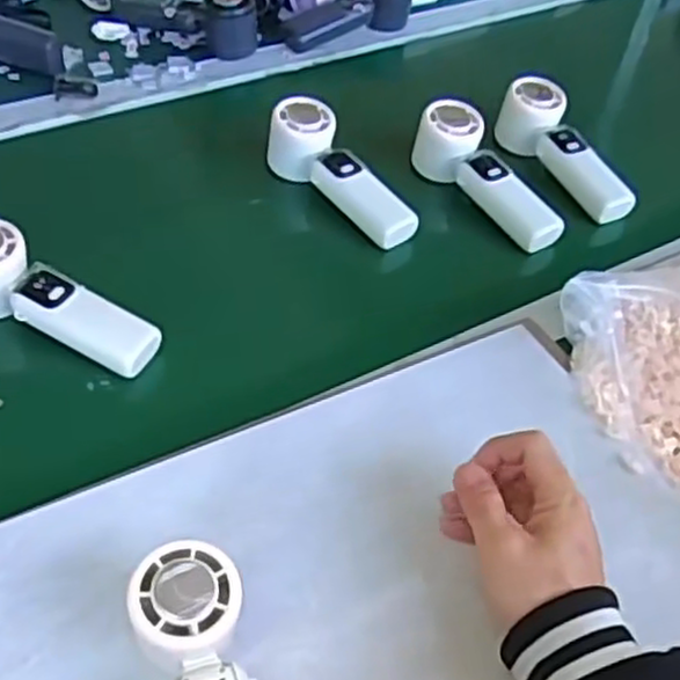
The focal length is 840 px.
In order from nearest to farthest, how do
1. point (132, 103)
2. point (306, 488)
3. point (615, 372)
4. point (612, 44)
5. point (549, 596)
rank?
point (549, 596)
point (306, 488)
point (615, 372)
point (132, 103)
point (612, 44)

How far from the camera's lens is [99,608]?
1.512 feet

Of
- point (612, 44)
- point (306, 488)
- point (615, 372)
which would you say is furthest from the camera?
point (612, 44)

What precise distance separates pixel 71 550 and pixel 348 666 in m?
0.169

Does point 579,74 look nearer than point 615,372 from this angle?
No

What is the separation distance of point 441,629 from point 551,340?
262 mm

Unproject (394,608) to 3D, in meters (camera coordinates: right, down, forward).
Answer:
(0.031, 0.153, 0.481)

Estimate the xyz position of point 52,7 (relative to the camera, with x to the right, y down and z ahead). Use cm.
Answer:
(-31.7, -36.7, 92.8)

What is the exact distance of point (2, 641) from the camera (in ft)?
1.447

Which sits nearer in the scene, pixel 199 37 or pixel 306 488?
pixel 306 488

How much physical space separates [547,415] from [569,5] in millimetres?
785

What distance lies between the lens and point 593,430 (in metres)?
0.578

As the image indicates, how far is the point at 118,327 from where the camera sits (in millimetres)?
591

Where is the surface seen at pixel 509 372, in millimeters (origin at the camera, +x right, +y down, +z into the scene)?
(121, 23, 609)

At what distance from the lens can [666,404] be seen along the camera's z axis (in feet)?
1.976

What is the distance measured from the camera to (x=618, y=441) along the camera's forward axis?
0.572 meters

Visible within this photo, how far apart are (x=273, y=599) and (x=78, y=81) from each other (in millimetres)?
584

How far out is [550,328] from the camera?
0.655 m

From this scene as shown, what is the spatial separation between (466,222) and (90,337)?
371mm

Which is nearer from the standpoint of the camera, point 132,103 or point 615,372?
point 615,372

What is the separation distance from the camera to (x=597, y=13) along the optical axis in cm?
117.0

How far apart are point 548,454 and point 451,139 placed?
386 millimetres

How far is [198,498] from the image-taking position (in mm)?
501
